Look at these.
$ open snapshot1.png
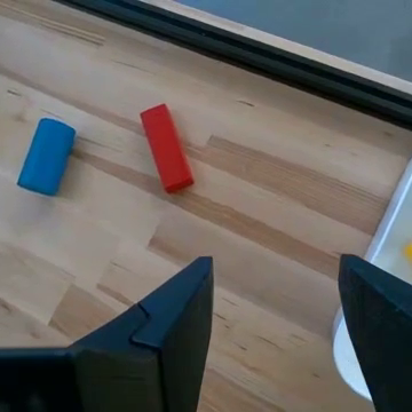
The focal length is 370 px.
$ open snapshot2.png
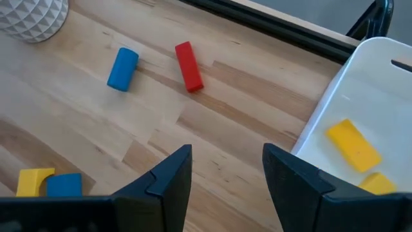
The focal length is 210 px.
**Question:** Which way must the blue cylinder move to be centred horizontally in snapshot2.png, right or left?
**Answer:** right

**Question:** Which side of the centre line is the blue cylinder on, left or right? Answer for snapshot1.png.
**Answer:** left

